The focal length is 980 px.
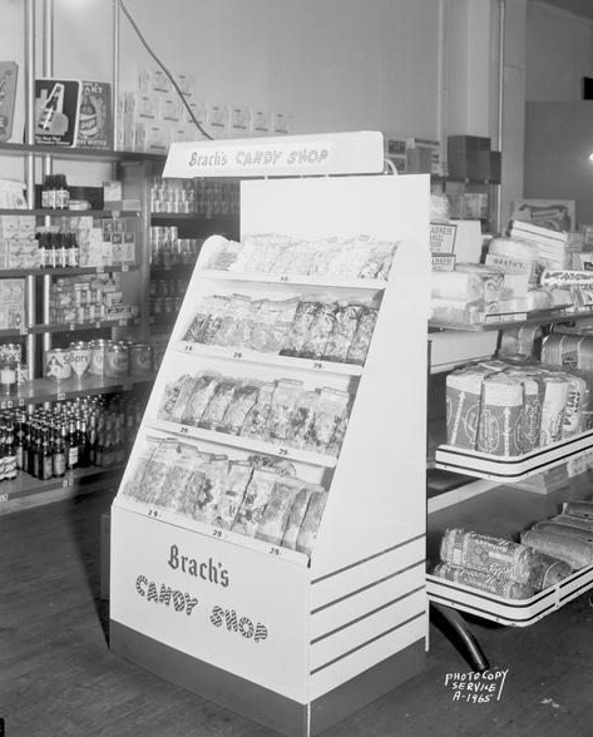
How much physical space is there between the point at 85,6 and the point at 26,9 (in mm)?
574

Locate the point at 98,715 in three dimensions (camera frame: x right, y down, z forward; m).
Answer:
(-0.68, 1.18, 3.35)

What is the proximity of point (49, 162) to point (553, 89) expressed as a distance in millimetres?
6856

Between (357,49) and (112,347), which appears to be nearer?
(112,347)

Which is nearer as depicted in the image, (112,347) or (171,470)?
(171,470)

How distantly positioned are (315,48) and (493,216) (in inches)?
94.2

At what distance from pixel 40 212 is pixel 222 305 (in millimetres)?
2519

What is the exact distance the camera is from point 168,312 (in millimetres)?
6816

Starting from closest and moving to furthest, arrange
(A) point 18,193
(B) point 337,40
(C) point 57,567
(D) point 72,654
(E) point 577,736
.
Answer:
(E) point 577,736 → (D) point 72,654 → (C) point 57,567 → (A) point 18,193 → (B) point 337,40

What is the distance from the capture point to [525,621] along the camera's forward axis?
11.4ft

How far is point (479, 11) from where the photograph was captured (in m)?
9.45

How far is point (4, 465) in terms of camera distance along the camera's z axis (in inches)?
223

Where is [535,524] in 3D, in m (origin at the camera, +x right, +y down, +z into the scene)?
(1.04, 0.68, 4.25)

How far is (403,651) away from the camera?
11.7ft

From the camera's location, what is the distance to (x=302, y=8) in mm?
8145

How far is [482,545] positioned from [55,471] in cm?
300

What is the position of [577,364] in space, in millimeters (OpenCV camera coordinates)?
(1258, -20, 4398)

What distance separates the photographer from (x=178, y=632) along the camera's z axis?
11.6ft

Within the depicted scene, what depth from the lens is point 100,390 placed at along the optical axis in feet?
20.0

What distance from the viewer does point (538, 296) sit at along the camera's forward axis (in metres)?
3.95

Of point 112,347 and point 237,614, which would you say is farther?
point 112,347

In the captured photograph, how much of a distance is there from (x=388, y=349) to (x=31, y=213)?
10.5ft

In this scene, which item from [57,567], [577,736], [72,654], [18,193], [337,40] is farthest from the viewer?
[337,40]
